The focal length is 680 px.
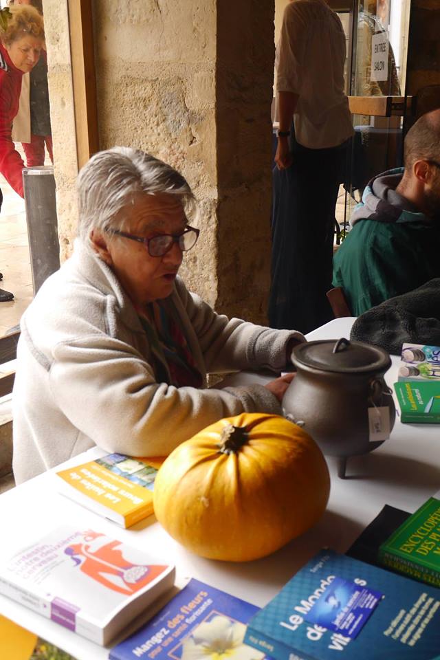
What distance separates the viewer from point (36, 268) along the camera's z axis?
9.13 ft

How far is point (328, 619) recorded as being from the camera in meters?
0.74

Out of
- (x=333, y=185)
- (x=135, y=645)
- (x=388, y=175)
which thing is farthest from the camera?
(x=333, y=185)

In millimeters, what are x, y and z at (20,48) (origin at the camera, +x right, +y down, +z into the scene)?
(-706, -999, 2412)

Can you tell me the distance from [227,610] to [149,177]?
920 mm

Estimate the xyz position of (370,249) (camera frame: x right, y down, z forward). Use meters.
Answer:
(0.54, -0.29, 2.43)

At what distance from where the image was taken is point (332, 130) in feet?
11.8

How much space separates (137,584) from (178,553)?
139 mm

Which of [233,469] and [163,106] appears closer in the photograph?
[233,469]

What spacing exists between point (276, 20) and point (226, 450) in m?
5.73

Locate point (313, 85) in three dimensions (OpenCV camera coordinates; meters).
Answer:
(0.49, -1.27, 3.54)

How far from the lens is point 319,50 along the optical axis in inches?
136

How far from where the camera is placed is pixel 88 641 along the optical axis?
30.0 inches

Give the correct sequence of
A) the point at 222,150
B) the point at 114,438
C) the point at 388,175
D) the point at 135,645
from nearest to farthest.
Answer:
the point at 135,645 < the point at 114,438 < the point at 222,150 < the point at 388,175

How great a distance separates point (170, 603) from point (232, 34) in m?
1.87

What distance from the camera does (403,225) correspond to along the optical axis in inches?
97.2

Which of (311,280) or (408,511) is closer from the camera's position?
(408,511)

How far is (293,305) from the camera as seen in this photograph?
3771mm

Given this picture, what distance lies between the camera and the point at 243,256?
2.49 metres

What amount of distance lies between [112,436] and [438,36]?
4058 mm

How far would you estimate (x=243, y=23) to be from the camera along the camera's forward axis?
7.27 ft

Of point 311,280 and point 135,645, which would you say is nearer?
point 135,645

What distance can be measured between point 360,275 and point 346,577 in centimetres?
172
